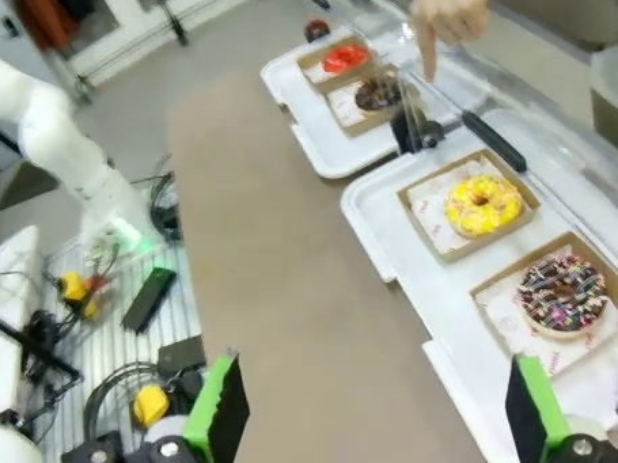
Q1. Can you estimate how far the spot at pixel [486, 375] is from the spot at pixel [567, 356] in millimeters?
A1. The straight-line distance between the spot at pixel [567, 356] and the spot at pixel [486, 375] is 86 mm.

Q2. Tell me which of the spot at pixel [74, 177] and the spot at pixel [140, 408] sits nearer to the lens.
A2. Looking at the spot at pixel [74, 177] and the spot at pixel [140, 408], what sits nearer the lens is the spot at pixel [140, 408].

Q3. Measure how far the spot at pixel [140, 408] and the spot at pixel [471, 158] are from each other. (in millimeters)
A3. Going straight from the spot at pixel [140, 408] to the spot at pixel [471, 158] covers 650 mm.

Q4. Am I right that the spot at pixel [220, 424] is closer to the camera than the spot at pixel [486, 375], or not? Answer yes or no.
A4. yes

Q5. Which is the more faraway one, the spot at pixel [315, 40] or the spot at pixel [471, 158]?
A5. Looking at the spot at pixel [315, 40] and the spot at pixel [471, 158], the one further back is the spot at pixel [315, 40].

